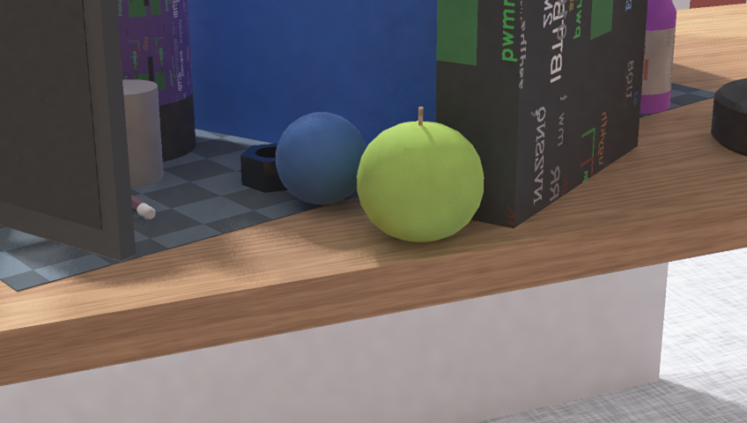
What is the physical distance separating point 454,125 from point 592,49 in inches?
4.50

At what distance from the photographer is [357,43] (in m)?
0.829

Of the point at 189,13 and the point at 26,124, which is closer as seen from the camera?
the point at 26,124

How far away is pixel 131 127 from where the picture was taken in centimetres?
79.0

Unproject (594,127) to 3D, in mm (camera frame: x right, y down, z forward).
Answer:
(143, -54, 804)

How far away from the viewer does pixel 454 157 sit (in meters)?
0.679

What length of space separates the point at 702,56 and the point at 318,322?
620 millimetres

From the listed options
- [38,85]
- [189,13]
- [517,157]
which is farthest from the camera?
[189,13]

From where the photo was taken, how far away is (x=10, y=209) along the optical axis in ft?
1.684

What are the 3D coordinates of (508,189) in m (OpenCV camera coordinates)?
(0.079, -0.013, 0.722)

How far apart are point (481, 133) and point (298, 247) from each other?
0.125m

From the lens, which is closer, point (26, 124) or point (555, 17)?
point (26, 124)

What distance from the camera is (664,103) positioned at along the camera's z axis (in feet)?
3.176

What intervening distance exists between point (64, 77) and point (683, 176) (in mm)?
476

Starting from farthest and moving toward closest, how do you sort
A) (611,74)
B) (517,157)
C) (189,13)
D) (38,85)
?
(189,13), (611,74), (517,157), (38,85)

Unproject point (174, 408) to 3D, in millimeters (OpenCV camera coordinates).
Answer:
(-252, 250, 1575)

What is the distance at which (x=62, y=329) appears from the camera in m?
0.612

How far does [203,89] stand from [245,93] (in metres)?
0.039

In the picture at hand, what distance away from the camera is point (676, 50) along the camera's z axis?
1.175m

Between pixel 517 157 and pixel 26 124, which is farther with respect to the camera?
pixel 517 157

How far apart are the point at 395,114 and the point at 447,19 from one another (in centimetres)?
12.9

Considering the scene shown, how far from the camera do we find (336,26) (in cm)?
83.4

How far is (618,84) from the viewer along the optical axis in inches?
32.56
